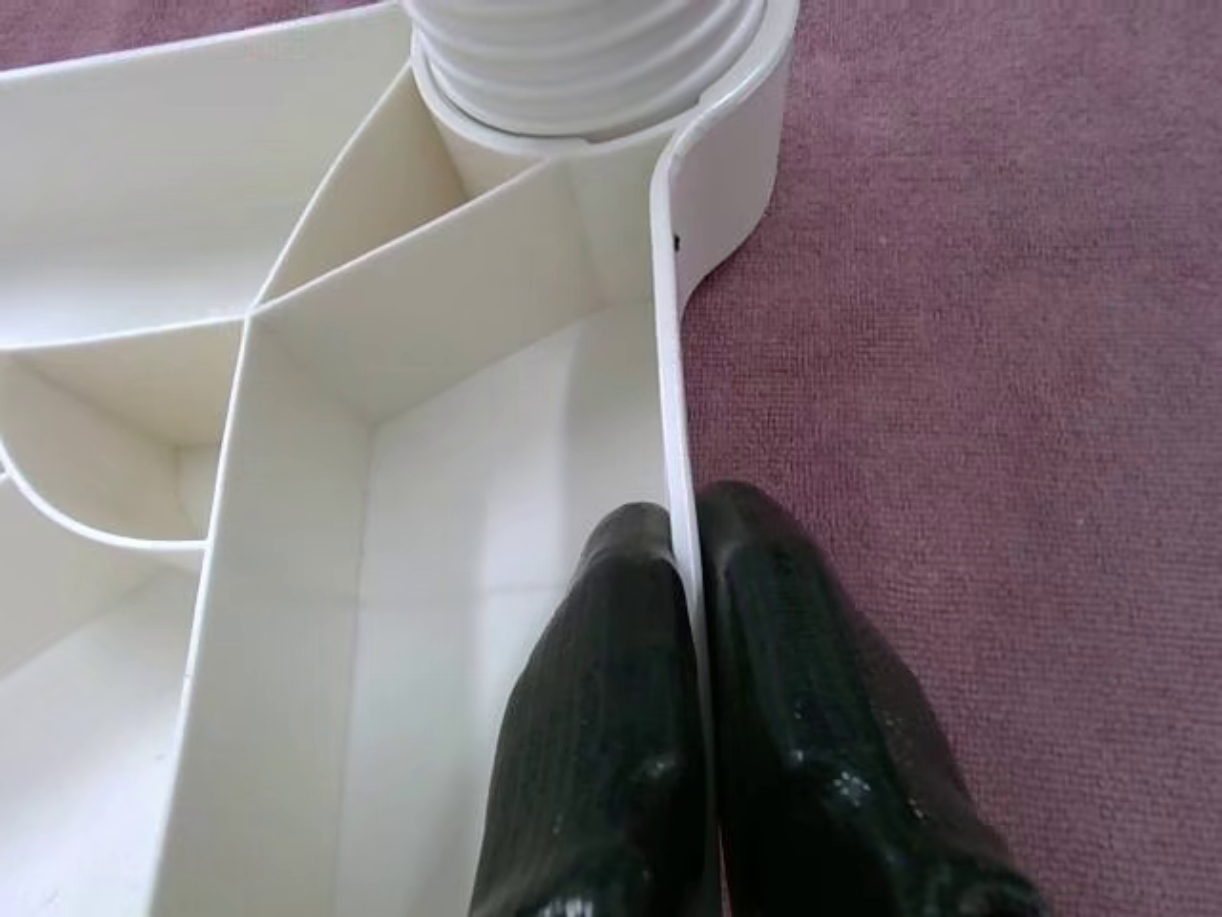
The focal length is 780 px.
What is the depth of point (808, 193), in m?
0.16
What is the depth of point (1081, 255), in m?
0.14
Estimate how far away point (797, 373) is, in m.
0.14
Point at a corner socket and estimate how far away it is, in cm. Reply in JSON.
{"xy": [575, 77], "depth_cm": 11.6}
